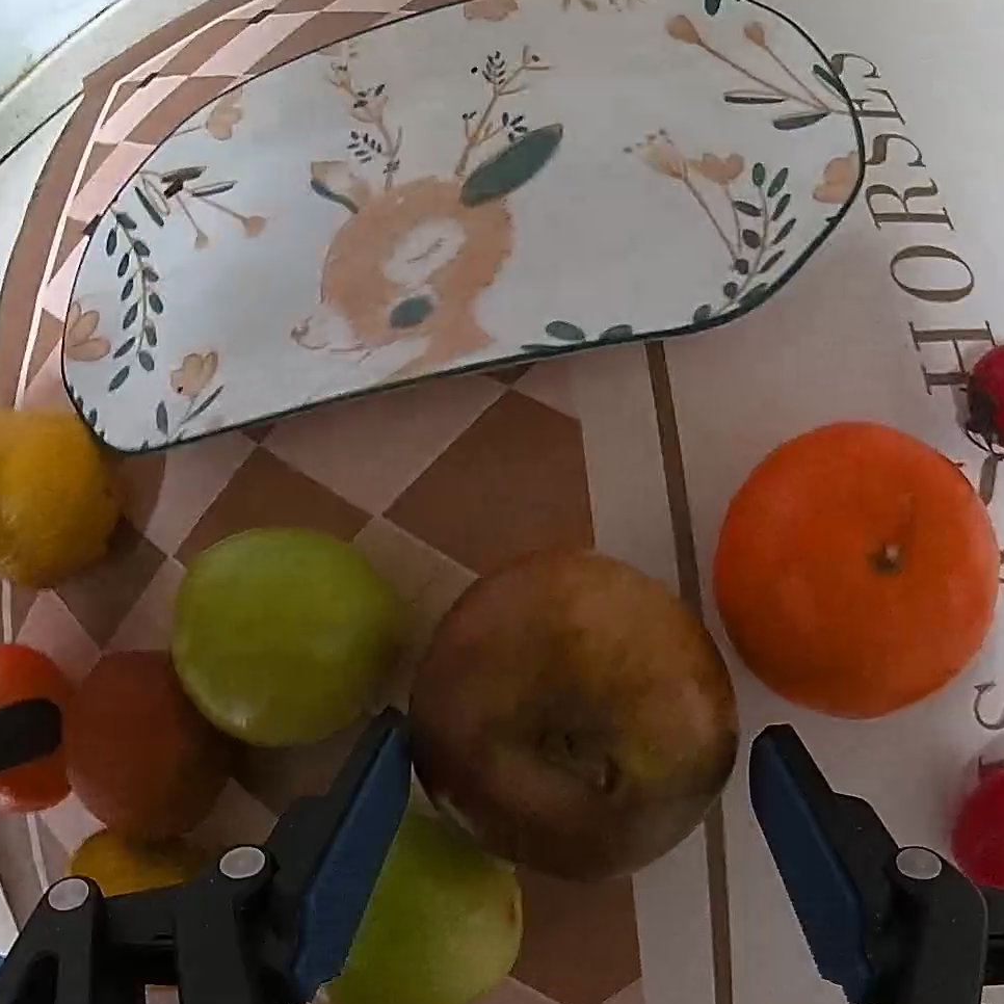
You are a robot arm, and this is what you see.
Could you work out the distance between the white lettered mat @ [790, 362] and the plate @ [665, 123] in meters?
=> Close to 0.088 metres.
How wide must the gripper open to fit around the brownish apple in meters?
=> 0.058 metres
I want the one farther from the camera, the brownish apple or the white lettered mat.
=> I'd go with the white lettered mat.
